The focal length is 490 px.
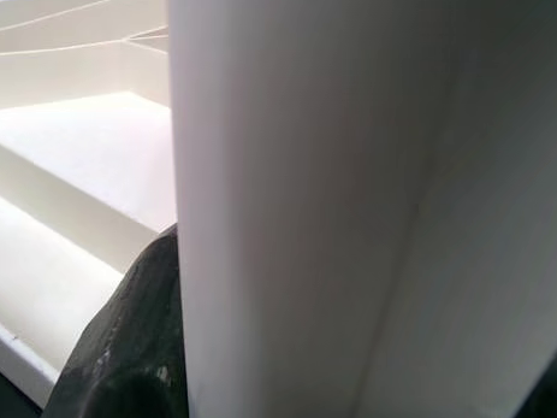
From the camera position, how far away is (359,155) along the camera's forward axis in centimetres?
4.7

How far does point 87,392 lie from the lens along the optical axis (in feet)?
0.183

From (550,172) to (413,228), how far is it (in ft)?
0.047

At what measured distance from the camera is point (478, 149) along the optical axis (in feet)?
0.152

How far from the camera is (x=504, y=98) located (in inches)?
1.73

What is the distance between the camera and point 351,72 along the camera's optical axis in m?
0.044

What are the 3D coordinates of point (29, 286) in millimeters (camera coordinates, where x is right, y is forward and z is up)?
(-70, 136, -22)

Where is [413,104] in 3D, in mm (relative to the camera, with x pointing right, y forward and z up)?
(12, 45, 10)

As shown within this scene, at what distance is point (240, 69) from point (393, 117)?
1.6cm

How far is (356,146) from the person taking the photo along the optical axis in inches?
1.85

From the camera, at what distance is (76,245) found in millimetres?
154

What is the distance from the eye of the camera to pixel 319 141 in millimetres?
48

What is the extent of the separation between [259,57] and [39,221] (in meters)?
0.142

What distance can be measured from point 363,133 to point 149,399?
3.9 centimetres

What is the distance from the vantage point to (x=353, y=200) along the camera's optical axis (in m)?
0.050

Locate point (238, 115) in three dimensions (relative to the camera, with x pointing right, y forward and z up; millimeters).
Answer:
(-4, 50, 10)
